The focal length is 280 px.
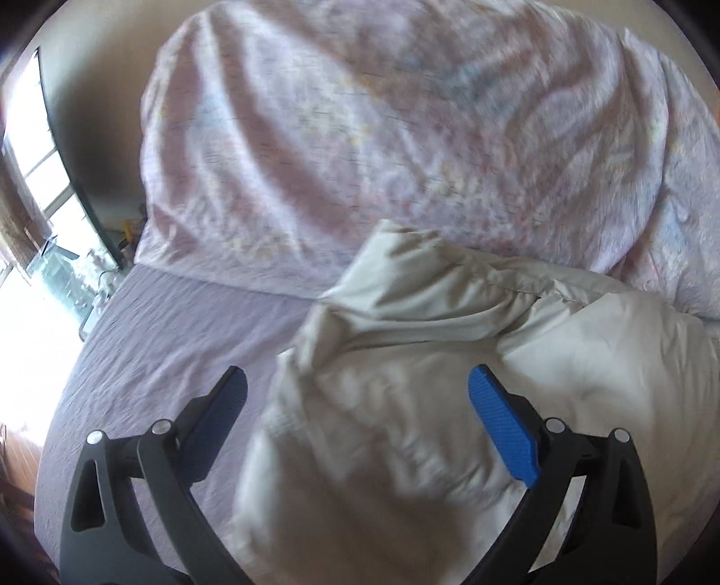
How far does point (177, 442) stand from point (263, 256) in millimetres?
190

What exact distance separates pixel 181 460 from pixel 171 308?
19.2cm

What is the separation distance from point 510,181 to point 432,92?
0.255ft

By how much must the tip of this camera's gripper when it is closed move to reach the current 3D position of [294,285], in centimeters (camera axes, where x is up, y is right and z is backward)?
(4.1, -5.3, -9.0)

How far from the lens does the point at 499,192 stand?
0.531 feet

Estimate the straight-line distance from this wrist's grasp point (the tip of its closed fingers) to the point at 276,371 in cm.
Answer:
7.5

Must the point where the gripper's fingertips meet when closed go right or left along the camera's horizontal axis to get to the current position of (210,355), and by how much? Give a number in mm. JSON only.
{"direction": "left", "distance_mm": 110}

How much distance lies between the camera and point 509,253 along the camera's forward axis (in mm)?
187

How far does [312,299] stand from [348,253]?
0.152ft

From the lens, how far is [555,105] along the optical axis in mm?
125

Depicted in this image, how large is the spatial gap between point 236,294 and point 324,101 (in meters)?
0.17

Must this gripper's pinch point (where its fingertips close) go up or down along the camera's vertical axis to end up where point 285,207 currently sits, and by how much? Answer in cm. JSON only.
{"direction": "up", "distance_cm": 10.3}

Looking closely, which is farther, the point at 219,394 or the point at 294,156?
the point at 294,156

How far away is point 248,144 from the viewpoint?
18.4 cm

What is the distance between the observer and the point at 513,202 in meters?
0.16

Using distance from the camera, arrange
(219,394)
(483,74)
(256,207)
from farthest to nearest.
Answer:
(256,207), (483,74), (219,394)

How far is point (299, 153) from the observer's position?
18.3 centimetres

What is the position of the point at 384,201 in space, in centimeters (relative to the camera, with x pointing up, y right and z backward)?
(6.6, 1.8, -19.0)

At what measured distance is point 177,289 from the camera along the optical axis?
0.714 ft

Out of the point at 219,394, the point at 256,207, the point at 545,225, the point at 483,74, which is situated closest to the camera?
the point at 219,394

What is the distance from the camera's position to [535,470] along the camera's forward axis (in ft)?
0.17

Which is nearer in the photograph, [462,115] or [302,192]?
[462,115]

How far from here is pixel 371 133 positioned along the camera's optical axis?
162mm

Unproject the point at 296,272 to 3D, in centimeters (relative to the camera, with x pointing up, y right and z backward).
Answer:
(1.7, -5.2, -22.6)

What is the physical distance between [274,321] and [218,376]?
6.0 centimetres

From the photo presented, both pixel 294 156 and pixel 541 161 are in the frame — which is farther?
pixel 294 156

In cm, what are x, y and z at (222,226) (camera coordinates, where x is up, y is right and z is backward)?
(6.3, -13.0, -23.4)
